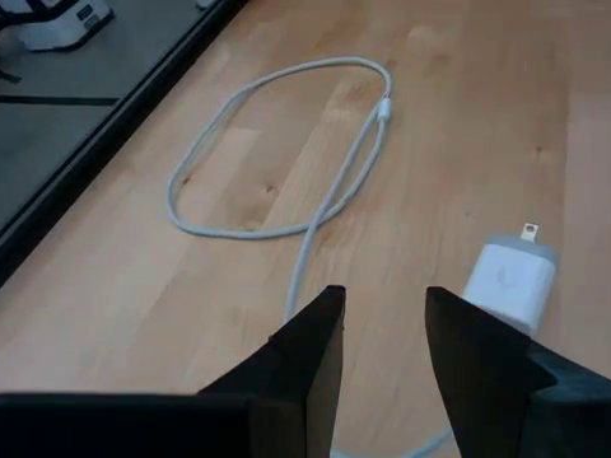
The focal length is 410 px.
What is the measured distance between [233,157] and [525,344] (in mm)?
277

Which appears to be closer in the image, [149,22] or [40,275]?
[40,275]

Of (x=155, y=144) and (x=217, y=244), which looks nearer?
(x=217, y=244)

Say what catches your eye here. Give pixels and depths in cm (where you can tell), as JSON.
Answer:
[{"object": "small white charger block", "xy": [512, 280], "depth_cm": 18.1}, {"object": "USB cable", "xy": [331, 201]}]

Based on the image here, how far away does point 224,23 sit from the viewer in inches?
18.17

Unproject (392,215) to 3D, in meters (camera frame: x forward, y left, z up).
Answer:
(0.244, -0.053, 0.008)

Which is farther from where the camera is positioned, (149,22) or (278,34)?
(149,22)

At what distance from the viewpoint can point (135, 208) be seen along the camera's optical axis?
1.029ft

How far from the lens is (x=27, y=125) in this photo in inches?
88.83

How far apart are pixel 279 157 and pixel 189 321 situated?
13.2 centimetres

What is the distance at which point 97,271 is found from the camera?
284mm

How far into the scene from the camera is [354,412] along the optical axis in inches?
7.25

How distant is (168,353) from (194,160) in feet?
0.51

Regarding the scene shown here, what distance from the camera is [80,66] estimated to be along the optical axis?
2.53 meters

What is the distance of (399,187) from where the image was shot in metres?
0.26

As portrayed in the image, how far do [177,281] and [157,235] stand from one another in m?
0.05

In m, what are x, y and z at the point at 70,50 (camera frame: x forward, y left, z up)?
(2.718, 1.465, 1.122)

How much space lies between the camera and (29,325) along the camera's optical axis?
27.2 cm
